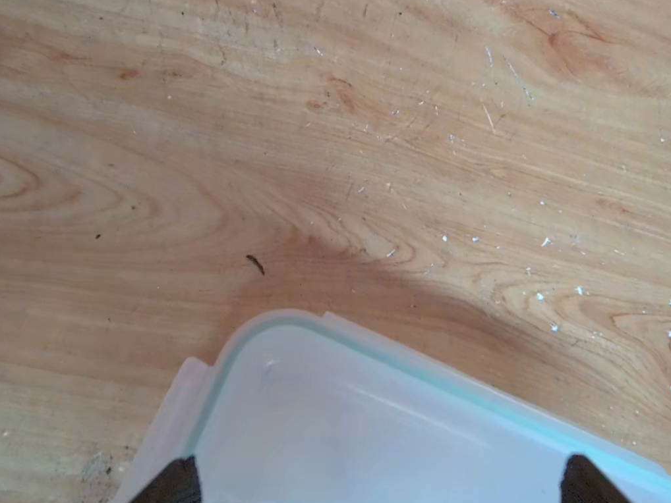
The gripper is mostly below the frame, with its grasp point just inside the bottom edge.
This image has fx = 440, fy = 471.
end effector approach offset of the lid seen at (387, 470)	0.08m
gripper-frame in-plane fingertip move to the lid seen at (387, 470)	0.01m to the right and 0.10m down
